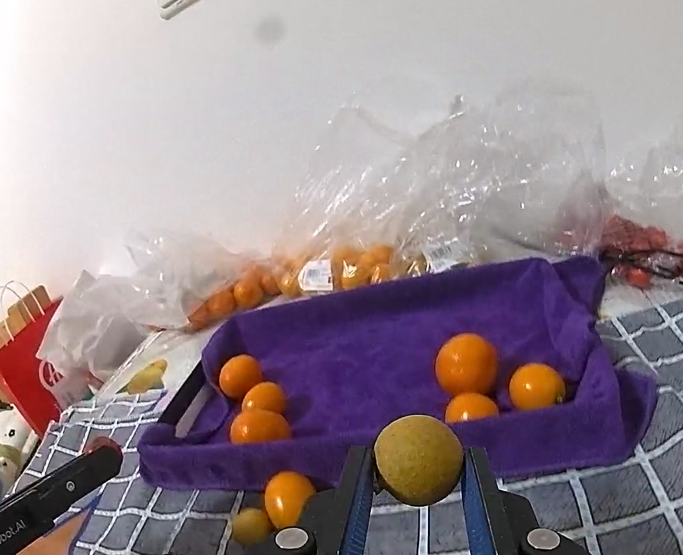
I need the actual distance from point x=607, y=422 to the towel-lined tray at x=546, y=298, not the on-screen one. 14.4 cm.
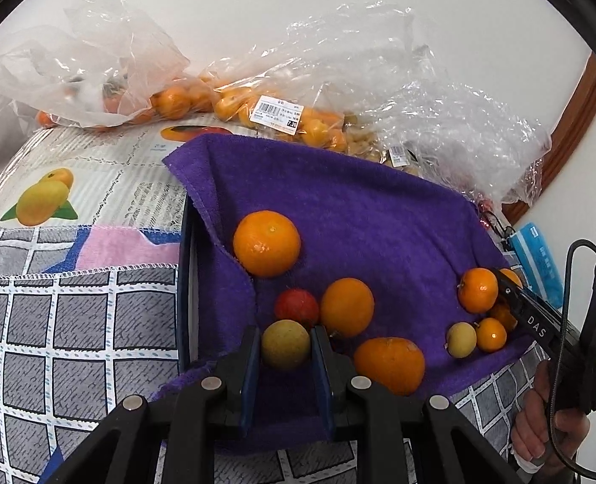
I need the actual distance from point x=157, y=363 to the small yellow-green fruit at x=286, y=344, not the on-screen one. 6.7 cm.
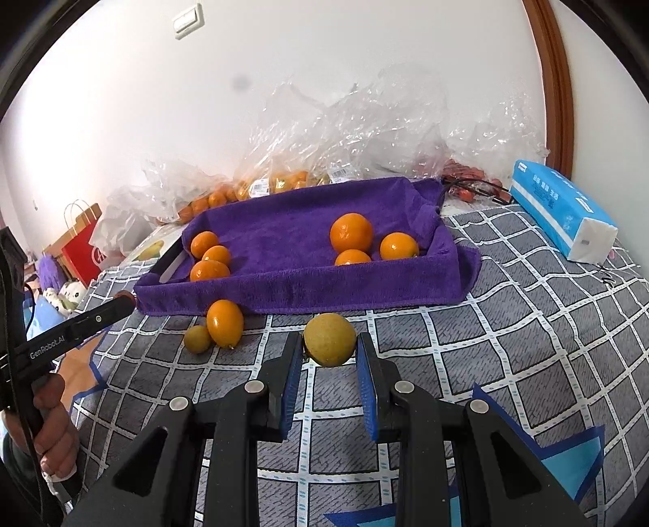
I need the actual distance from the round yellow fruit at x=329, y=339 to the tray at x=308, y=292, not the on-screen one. 8.7 cm.
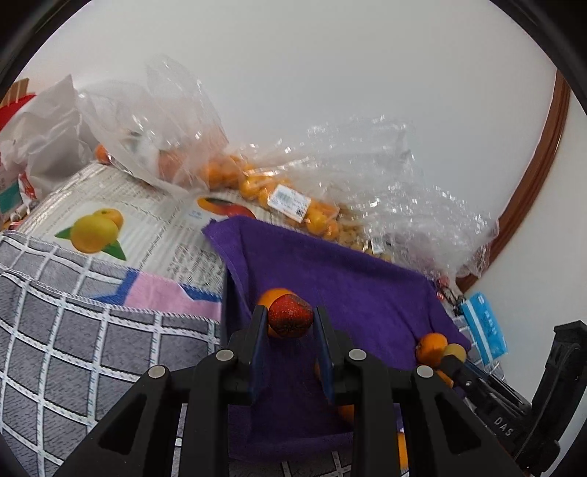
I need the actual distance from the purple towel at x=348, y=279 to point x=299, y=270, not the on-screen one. 7.5 cm.
